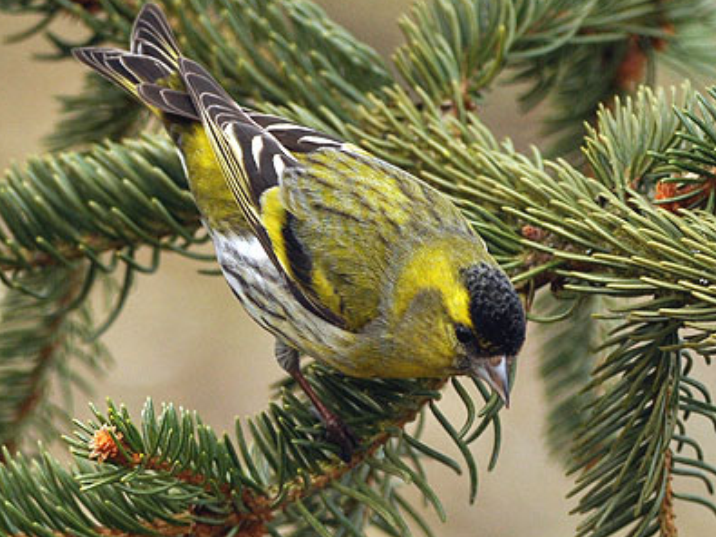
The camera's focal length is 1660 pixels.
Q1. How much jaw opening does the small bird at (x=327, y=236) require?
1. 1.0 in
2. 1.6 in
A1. 2.

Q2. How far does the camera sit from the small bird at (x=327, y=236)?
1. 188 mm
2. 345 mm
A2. 2.

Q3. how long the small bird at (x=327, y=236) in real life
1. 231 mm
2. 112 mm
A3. 2.

